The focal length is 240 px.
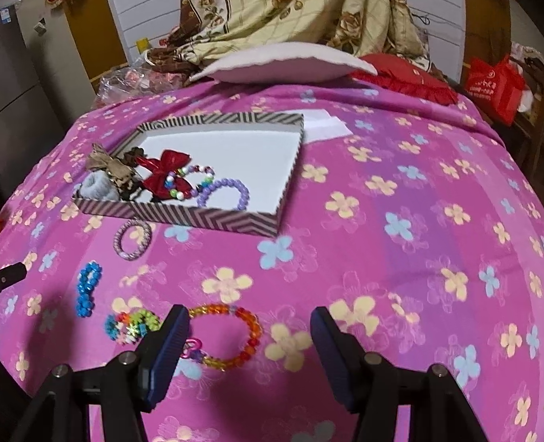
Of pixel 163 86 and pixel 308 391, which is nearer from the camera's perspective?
pixel 308 391

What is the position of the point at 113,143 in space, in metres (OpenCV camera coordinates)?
(-0.351, -0.187, 0.444)

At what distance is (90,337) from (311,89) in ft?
1.934

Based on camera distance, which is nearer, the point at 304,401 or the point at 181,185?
the point at 304,401

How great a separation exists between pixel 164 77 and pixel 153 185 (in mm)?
777

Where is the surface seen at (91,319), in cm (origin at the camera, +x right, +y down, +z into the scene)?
(-19.6, 10.3, 19.4)

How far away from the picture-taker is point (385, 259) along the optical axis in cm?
22.5

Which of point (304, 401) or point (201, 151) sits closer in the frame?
point (304, 401)

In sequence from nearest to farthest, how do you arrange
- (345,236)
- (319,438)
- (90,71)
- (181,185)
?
(319,438) < (345,236) < (181,185) < (90,71)

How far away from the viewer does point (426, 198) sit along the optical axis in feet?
0.924

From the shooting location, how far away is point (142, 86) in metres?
0.797

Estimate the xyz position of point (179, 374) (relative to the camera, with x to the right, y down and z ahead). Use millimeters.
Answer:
(-75, 127, 162)

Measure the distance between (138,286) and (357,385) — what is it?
233mm

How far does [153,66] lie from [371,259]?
1.053 meters

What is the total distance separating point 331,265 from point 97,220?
1.093ft

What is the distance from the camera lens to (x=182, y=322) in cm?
9.7

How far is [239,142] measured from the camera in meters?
0.383

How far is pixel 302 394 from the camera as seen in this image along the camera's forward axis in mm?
149

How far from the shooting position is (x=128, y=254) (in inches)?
9.59

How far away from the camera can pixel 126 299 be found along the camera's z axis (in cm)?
21.1

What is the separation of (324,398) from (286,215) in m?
0.190

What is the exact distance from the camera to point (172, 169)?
1.101ft

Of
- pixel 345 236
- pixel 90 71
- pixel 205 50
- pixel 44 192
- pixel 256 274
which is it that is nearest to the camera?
pixel 256 274
